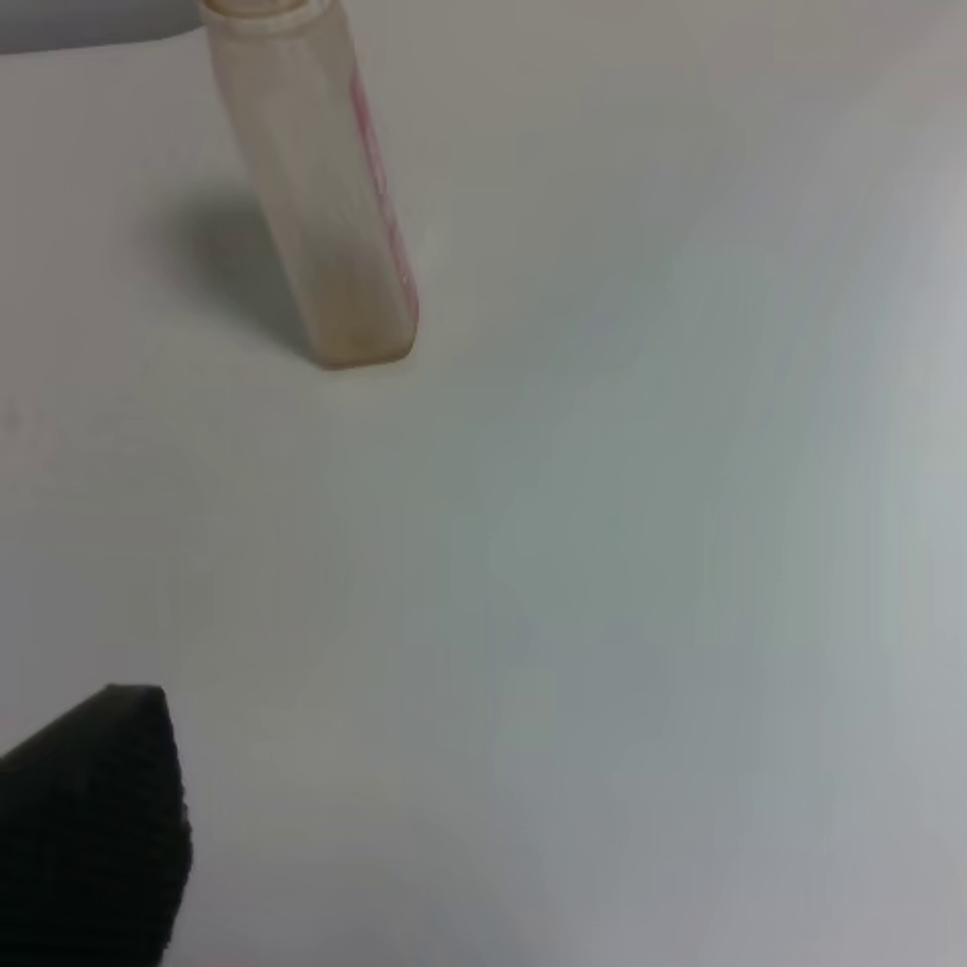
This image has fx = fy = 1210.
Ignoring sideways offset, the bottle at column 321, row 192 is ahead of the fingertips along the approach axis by 30.4 centimetres.
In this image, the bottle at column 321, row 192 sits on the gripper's left.
